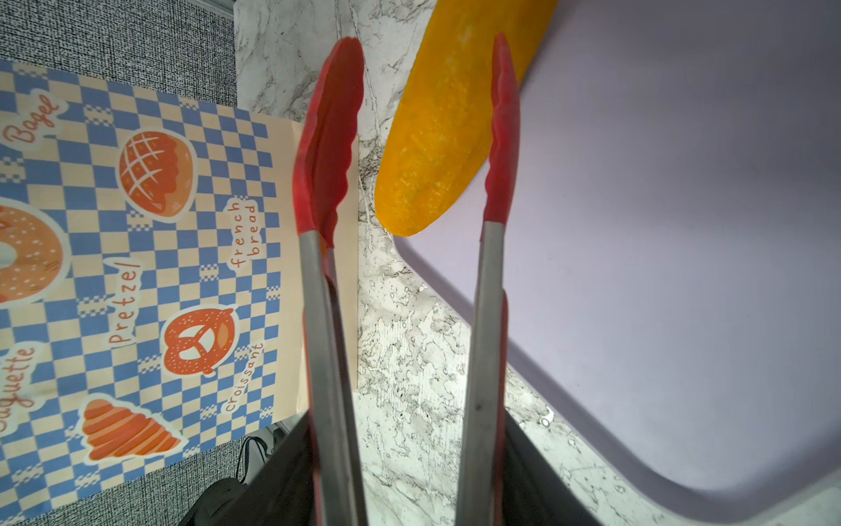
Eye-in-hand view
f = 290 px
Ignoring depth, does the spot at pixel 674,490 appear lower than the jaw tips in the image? Yes
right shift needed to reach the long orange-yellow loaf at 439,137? Yes
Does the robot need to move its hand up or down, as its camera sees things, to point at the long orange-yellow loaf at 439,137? up
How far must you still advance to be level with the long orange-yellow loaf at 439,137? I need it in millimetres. 137
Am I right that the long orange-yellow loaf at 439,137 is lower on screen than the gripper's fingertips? No
